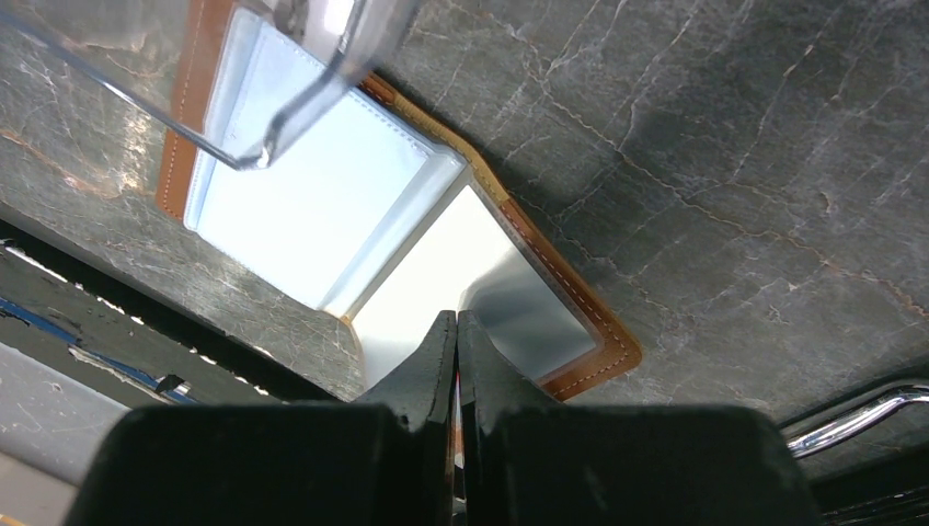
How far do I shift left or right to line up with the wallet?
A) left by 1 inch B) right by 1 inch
A
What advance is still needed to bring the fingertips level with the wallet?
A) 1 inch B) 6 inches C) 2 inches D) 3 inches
A
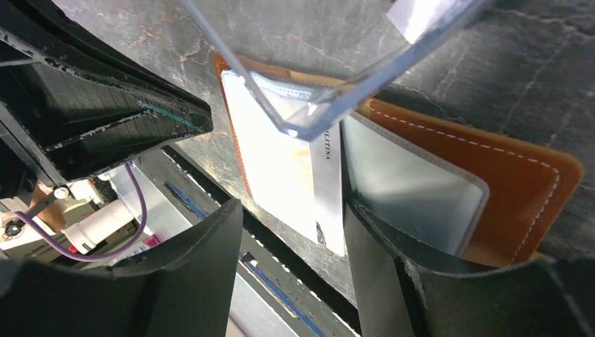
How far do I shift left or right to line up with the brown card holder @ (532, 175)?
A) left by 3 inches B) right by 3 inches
B
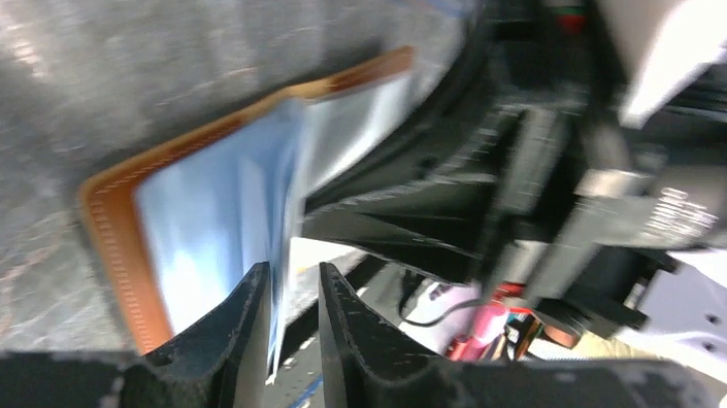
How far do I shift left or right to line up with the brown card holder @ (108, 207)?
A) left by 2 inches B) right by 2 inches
A
